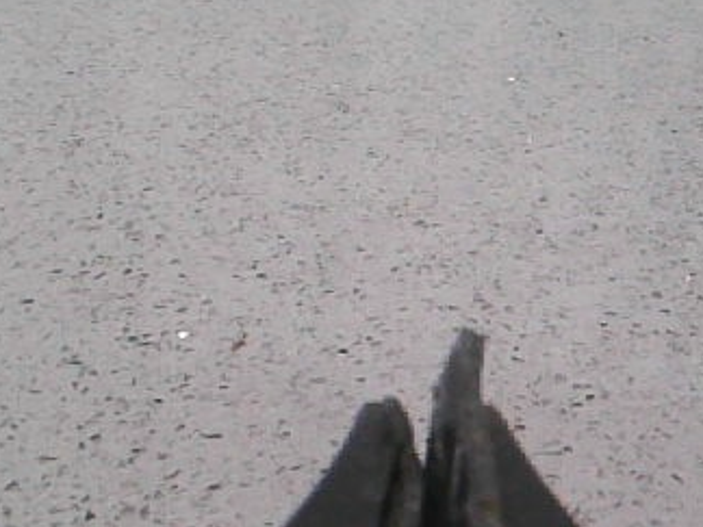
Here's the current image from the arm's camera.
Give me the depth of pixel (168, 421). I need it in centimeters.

I'd say 22.3 cm.

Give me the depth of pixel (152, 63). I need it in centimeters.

I'd say 39.4 cm.

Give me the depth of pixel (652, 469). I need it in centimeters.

I'd say 21.3 cm.

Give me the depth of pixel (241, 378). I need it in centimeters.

I'd say 23.5 cm.

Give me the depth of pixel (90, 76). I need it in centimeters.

I'd say 38.2 cm.

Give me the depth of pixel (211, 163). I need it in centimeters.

I'd say 32.6 cm.

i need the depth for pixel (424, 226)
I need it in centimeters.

The depth is 29.6 cm.

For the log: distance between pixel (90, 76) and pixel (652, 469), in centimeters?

It's about 25.1 cm.

